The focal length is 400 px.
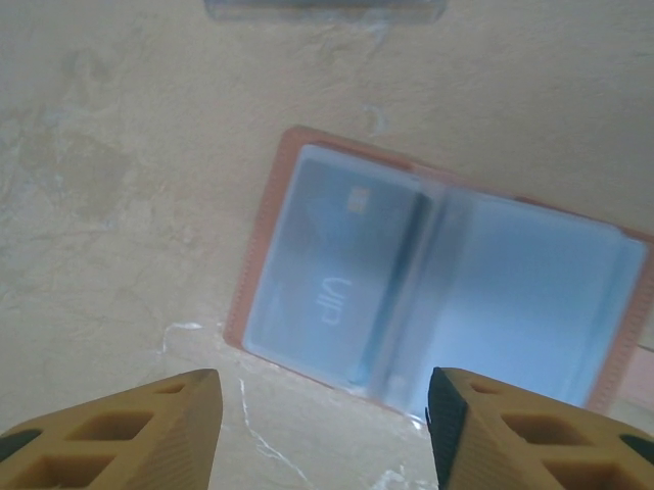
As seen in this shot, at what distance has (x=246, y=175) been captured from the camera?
0.188 m

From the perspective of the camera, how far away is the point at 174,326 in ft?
0.662

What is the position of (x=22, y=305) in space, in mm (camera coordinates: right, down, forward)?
(-169, 35, 223)

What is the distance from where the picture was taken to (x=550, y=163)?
0.519ft

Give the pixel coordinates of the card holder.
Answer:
(258,245)

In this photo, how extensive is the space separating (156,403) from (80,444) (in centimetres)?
1.4

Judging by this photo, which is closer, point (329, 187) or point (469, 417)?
point (469, 417)

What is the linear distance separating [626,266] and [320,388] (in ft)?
0.436

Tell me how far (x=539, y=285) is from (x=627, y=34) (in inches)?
3.92

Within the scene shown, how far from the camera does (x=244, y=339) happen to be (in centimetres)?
18.5

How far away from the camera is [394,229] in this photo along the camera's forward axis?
166 mm

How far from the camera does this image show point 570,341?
0.495 feet

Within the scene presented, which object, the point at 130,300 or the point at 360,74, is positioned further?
the point at 130,300

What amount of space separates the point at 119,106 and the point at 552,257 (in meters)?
0.210

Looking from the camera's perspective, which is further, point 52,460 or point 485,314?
point 485,314

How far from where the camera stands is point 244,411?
19.5cm

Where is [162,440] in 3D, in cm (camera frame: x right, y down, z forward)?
(-2.6, 3.1, 6.3)

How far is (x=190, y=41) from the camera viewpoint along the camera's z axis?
0.191 meters
